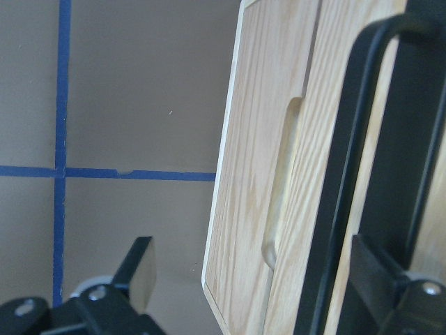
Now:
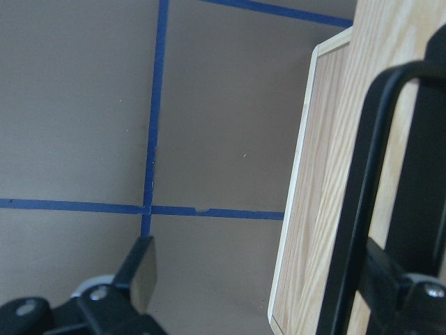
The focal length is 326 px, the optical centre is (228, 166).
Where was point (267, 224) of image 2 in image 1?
[197, 185]
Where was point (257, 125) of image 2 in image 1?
[183, 80]
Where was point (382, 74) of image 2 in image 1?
moved
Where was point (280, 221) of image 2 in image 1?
[211, 182]
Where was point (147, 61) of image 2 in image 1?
[51, 0]
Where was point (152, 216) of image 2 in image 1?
[66, 179]
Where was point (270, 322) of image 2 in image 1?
[203, 287]
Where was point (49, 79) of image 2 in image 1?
out of view
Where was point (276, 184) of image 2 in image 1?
[205, 144]
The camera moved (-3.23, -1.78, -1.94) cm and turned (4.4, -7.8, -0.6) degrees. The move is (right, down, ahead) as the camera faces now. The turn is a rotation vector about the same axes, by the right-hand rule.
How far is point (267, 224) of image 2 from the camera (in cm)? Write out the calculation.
Same point in image 1: (197, 185)
Lens distortion: small
With the camera's turn undone = (197, 185) rotated by (-4.4, 7.8, 0.6) degrees = (241, 210)
Disparity in x = 241 - 267 = -26 px
Pixels from centre = 241 - 228 = 13 px
Depth = (focal length · move right - pixels from centre · move ahead) / disparity = (326 · (-3.23) - 13 · (-1.94)) / (-26) = (-1052.98 - (-25.22)) / (-26) = -1027.76 / (-26) = 39.5 cm
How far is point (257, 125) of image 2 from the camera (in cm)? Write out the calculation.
Same point in image 1: (183, 80)
Lens distortion: small
With the camera's turn undone = (183, 80) rotated by (-4.4, 7.8, 0.6) degrees = (229, 107)
Disparity in x = 229 - 257 = -28 px
Pixels from centre = 229 - 228 = 1 px
Depth = (focal length · move right - pixels from centre · move ahead) / disparity = (326 · (-3.23) - 1 · (-1.94)) / (-28) = (-1052.98 - (-1.94)) / (-28) = -1051.04 / (-28) = 37.5 cm
